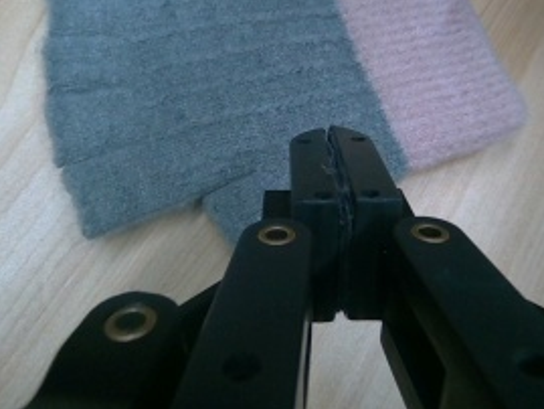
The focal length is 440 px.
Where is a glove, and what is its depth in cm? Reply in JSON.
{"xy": [209, 61], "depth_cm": 15.1}
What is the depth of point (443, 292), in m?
0.062
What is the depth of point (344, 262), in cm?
8.3
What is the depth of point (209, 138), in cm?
14.4
